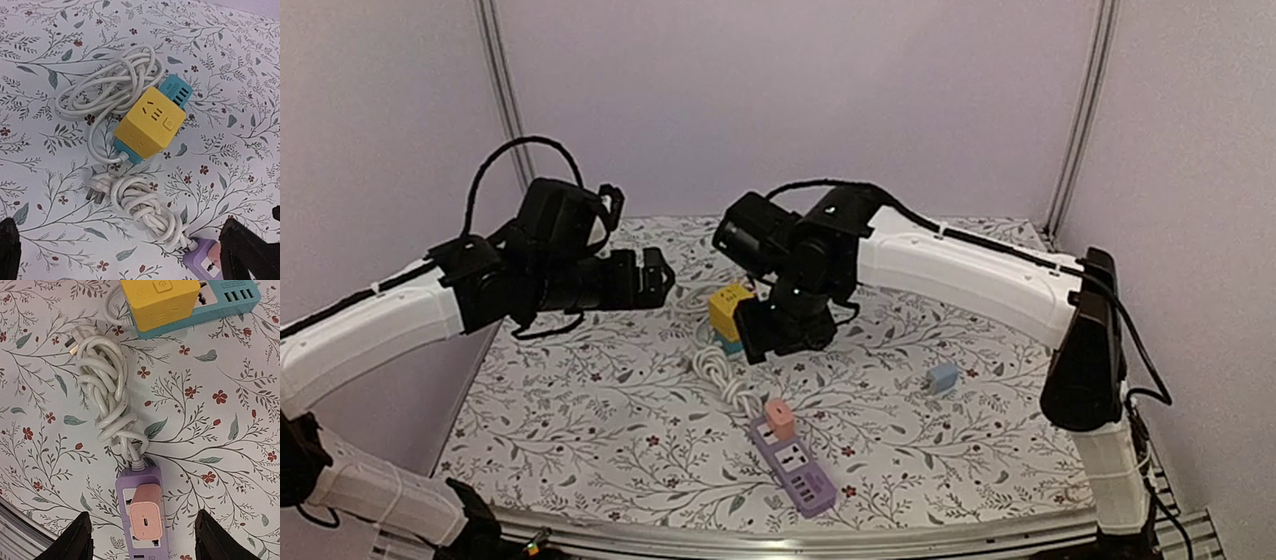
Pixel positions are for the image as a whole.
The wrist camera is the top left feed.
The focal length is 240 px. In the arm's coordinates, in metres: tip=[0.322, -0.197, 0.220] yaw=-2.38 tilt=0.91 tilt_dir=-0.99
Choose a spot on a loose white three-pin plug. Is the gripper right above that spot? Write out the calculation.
Loose white three-pin plug: pixel (97, 189)
Spot straight below the gripper: (80, 227)
Offset right in the picture ≈ 0.018 m
Offset up in the picture ≈ 0.051 m
Picture right, in the arm's axes = (cos(yaw), sin(yaw)) = (cos(-2.38), sin(-2.38)) = (-0.724, -0.690)
Picture up, in the arm's axes = (-sin(yaw), cos(yaw)) = (0.690, -0.724)
Move = offset right × picture right + offset up × picture up = 0.018 × (-0.724, -0.690) + 0.051 × (0.690, -0.724) = (0.022, -0.049) m
New position = tip + move = (0.322, -0.197) + (0.022, -0.049) = (0.344, -0.246) m
Distance to move = √(0.022² + (-0.049)²) = 0.054 m
Lined up (within 0.02 m)? 0.054 ≥ 0.02, so no
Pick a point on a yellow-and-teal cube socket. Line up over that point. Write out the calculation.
Yellow-and-teal cube socket: pixel (150, 117)
Spot straight below the gripper: (80, 227)
Offset right in the picture ≈ 0.066 m
Offset up in the picture ≈ 0.124 m
Picture right, in the arm's axes = (cos(yaw), sin(yaw)) = (cos(-2.38), sin(-2.38)) = (-0.724, -0.690)
Picture up, in the arm's axes = (-sin(yaw), cos(yaw)) = (0.690, -0.724)
Move = offset right × picture right + offset up × picture up = 0.066 × (-0.724, -0.690) + 0.124 × (0.690, -0.724) = (0.038, -0.135) m
New position = tip + move = (0.322, -0.197) + (0.038, -0.135) = (0.360, -0.332) m
Distance to move = √(0.038² + (-0.135)²) = 0.140 m
Lined up before moving (within 0.02 m)? 0.140 ≥ 0.02, so no
